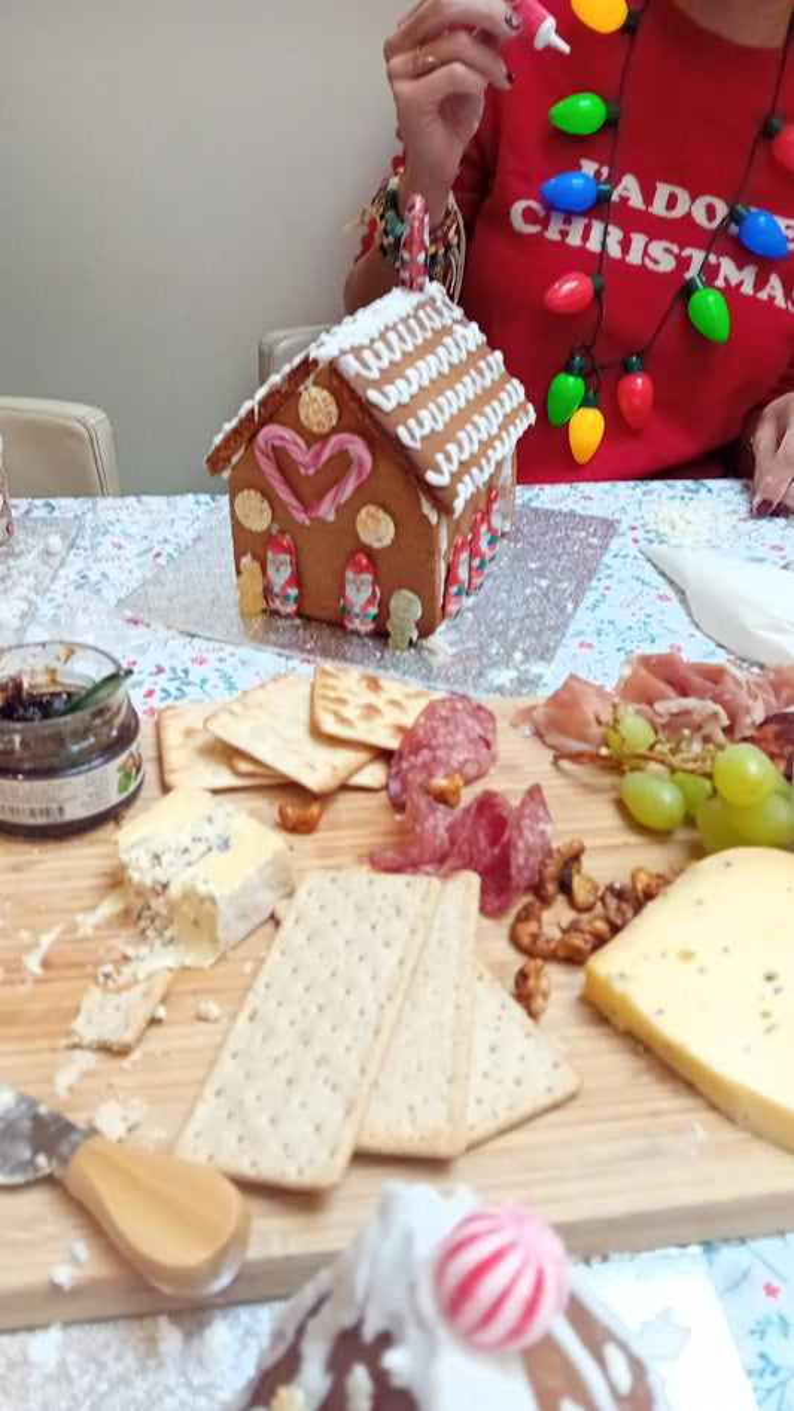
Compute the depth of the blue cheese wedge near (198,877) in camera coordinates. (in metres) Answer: 0.561 metres
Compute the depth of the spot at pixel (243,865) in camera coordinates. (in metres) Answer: 0.567 metres
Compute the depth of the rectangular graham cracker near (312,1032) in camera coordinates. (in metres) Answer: 0.521 metres
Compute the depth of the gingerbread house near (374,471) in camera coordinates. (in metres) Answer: 0.740 metres
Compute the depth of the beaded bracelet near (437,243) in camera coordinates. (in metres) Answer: 0.946 metres
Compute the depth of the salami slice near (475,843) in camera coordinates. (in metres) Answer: 0.602 metres
